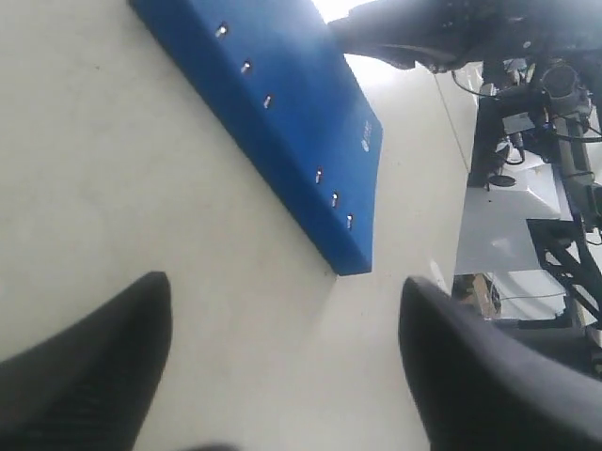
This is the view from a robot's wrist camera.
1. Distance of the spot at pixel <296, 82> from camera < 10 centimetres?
No.
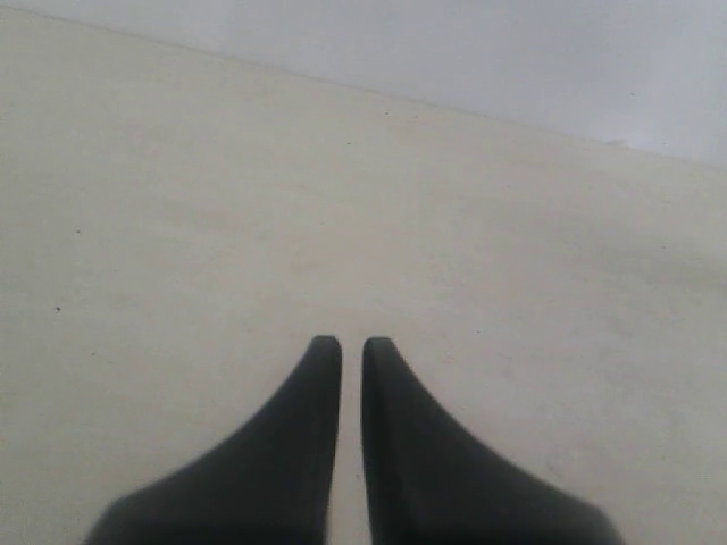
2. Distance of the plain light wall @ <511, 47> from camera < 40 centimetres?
No.
